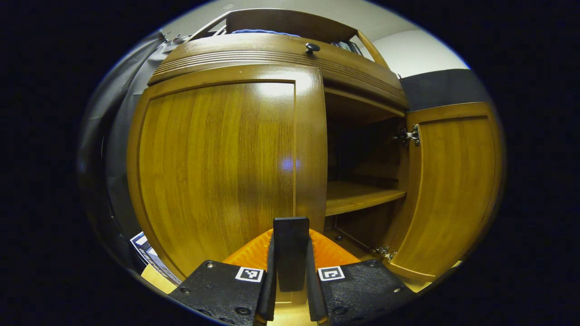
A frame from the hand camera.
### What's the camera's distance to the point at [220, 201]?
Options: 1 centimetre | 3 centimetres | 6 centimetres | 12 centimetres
12 centimetres

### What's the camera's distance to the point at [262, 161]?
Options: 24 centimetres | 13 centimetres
13 centimetres

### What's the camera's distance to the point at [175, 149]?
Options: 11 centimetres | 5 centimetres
11 centimetres

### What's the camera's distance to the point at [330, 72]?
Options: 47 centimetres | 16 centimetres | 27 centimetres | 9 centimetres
16 centimetres

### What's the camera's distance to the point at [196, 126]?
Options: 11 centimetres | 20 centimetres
11 centimetres

